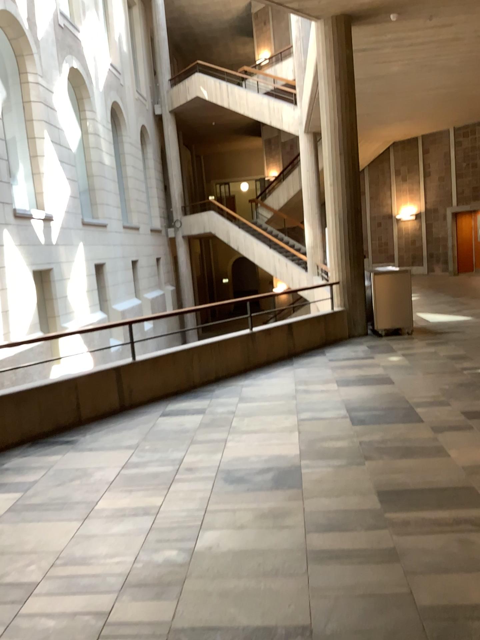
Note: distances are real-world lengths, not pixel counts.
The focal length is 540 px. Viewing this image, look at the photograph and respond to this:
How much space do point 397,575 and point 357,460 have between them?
1321 mm

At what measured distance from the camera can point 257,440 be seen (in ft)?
14.4

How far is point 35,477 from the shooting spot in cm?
404

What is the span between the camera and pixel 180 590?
2.54 metres

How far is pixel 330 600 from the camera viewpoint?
2.38 m

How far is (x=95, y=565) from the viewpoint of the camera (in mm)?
2801

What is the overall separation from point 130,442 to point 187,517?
155 centimetres

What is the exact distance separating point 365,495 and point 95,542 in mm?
1621

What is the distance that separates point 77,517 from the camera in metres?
3.34

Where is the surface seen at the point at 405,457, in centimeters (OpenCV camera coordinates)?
(118, 103, 381)

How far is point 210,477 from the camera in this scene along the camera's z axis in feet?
12.3

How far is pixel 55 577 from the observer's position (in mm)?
2727

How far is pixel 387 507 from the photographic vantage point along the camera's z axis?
313 cm

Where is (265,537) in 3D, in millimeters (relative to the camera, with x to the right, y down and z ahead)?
(142, 1224, 2922)

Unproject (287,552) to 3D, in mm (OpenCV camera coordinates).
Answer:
(251, 1237, 2768)
